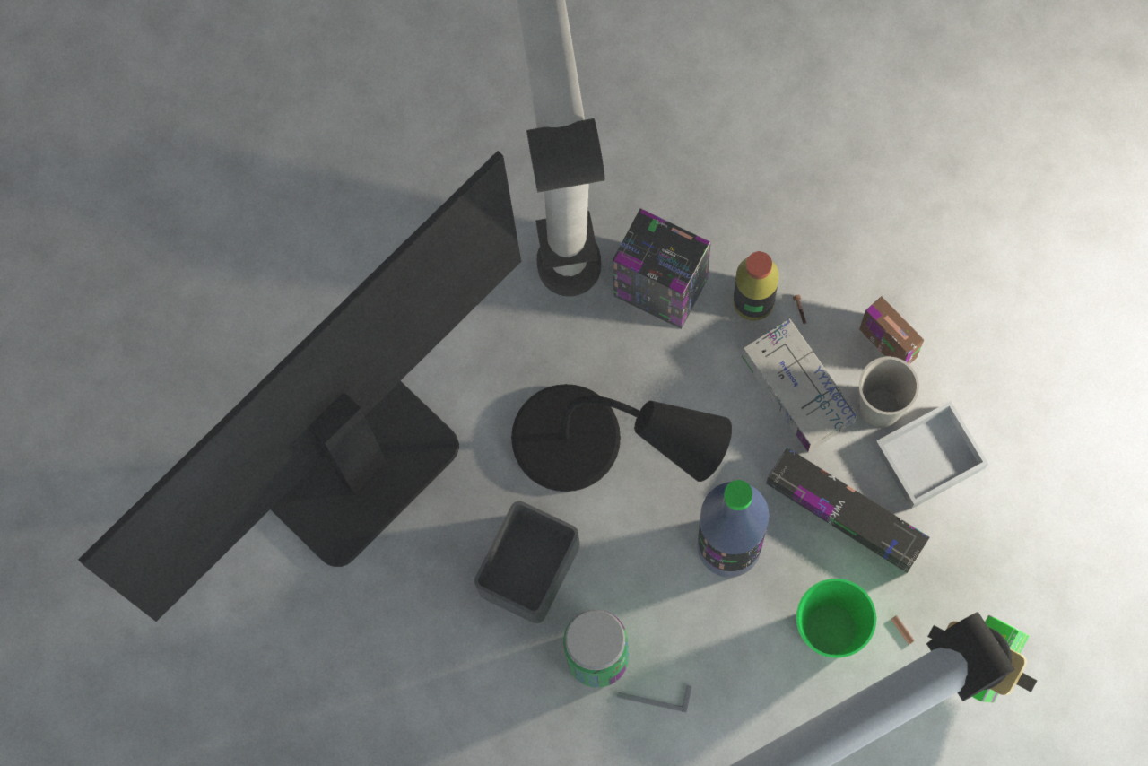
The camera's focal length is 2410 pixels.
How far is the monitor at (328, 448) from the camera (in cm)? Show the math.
Physical size: about 58.6 cm
Edges: (153, 619), (520, 262)
Apparent size = sqrt((520 - 153)^2 + (619 - 262)^2) = 512 px
Distance = focal length * physical size / apparent size = 2410 * 58.6 / 512 = 275.8 cm
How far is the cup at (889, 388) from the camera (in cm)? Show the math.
Physical size: about 8.0 cm
Edges: (889, 357), (889, 425)
Apparent size = 425 - 357 = 68 px
Distance = focal length * physical size / apparent size = 2410 * 8.0 / 68 = 283.5 cm
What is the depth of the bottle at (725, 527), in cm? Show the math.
Physical size: about 7.2 cm
Edges: (700, 524), (765, 532)
Apparent size = sqrt((765 - 700)^2 + (532 - 524)^2) = 65 px
Distance = focal length * physical size / apparent size = 2410 * 7.2 / 65 = 267.0 cm
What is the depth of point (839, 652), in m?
2.817
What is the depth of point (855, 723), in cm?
228.0
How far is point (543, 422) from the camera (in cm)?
288.3
